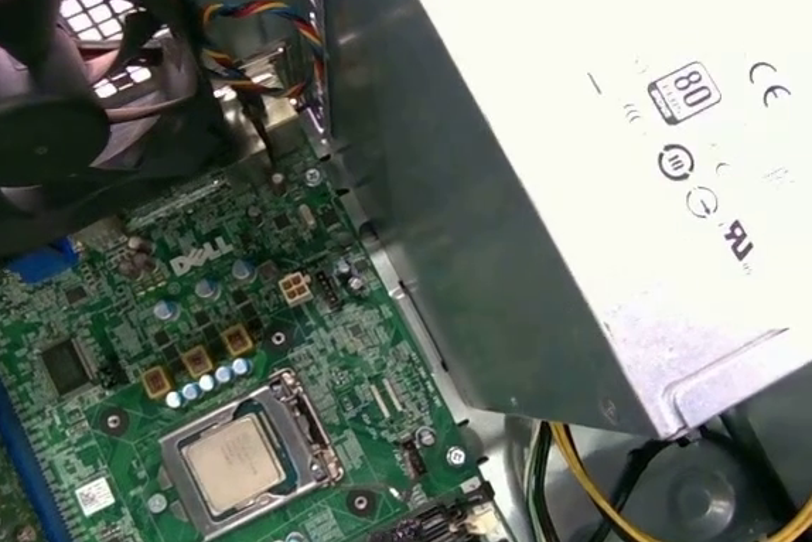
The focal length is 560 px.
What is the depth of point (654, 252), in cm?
9.6
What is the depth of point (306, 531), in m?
0.23
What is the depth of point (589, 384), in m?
0.11
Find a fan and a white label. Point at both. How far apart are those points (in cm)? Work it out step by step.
Fan: at (21, 157), depth ~ 14.0 cm
White label: at (94, 497), depth ~ 22.5 cm
Gap in the image plane ~ 11.3 cm
Depth gap = 22.5 - 14.0 = 8.5 cm
Straight-line distance = sqrt(gap in the image plane**2 + depth gap**2) = sqrt(11.3**2 + 8.5**2) = 14.1 cm
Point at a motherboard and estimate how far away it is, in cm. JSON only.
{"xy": [215, 408], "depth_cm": 22.4}
